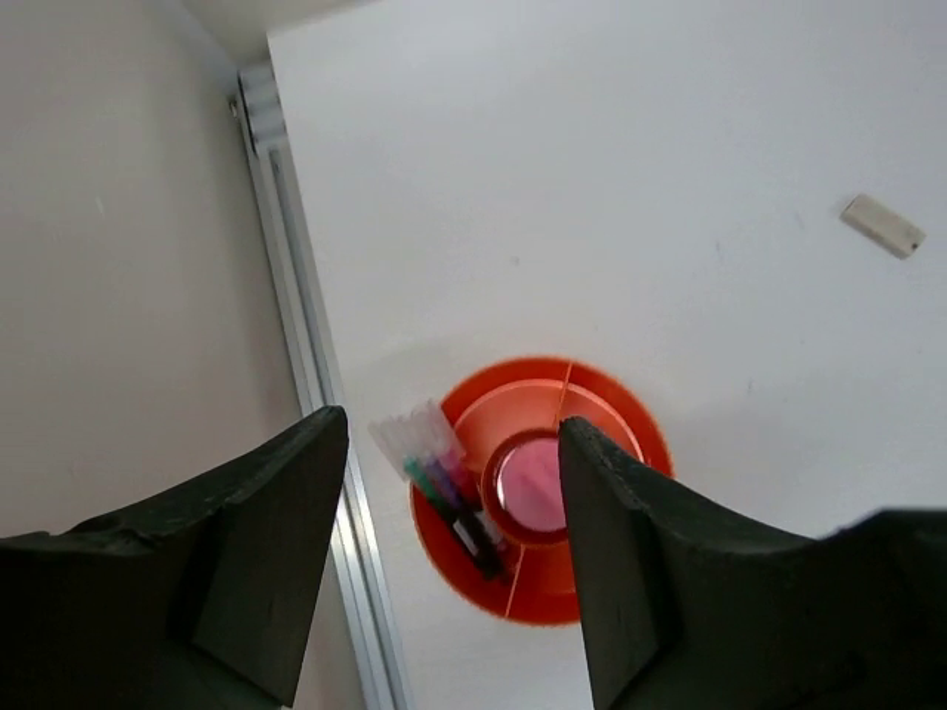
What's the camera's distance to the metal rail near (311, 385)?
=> 0.476 m
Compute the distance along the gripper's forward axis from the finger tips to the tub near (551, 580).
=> 0.037 m
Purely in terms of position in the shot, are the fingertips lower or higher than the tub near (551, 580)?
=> higher
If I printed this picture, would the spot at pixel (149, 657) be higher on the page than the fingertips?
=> no
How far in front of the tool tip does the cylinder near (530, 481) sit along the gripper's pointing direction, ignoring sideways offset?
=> 0.043 m
